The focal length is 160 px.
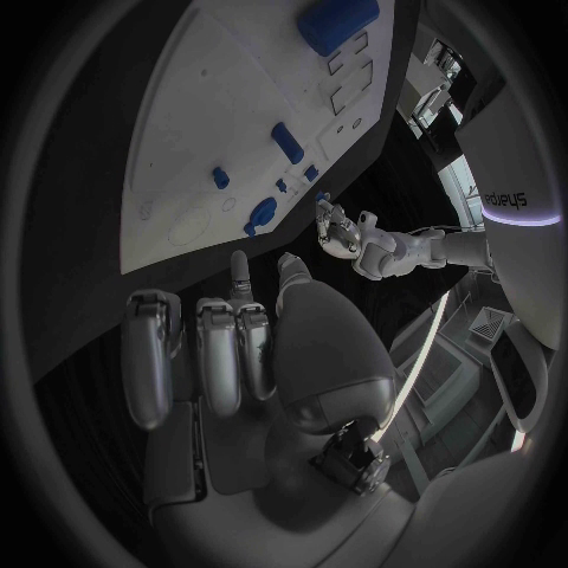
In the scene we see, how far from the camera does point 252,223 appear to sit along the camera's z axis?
11.67 inches

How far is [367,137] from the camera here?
320mm

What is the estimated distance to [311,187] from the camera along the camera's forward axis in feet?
1.287

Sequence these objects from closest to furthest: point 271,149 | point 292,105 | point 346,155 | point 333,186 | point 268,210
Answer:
1. point 292,105
2. point 271,149
3. point 268,210
4. point 346,155
5. point 333,186

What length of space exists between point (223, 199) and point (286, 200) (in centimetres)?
19.3

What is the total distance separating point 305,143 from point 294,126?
0.235ft

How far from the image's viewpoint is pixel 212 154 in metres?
0.112

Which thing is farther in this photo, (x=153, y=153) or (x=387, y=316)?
(x=387, y=316)

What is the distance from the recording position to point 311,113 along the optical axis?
155 millimetres

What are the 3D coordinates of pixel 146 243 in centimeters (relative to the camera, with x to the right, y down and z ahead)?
(-15.4, -3.7, 14.2)

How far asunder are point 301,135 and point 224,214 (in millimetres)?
146

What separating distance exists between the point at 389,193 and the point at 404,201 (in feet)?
0.541

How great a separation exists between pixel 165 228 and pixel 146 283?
0.108 meters

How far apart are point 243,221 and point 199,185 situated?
0.160 meters

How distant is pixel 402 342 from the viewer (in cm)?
222.2

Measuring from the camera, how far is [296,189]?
1.092 ft

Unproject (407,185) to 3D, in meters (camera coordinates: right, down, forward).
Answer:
(1.237, -0.762, 1.124)

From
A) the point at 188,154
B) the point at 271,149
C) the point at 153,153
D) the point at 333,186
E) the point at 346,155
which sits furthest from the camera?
the point at 333,186

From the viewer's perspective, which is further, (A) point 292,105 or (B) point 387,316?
(B) point 387,316

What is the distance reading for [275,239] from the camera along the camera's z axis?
1.924 feet

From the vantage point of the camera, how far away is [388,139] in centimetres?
103.9

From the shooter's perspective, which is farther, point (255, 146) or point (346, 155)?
point (346, 155)

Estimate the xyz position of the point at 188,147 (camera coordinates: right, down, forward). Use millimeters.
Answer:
(-68, -82, 91)
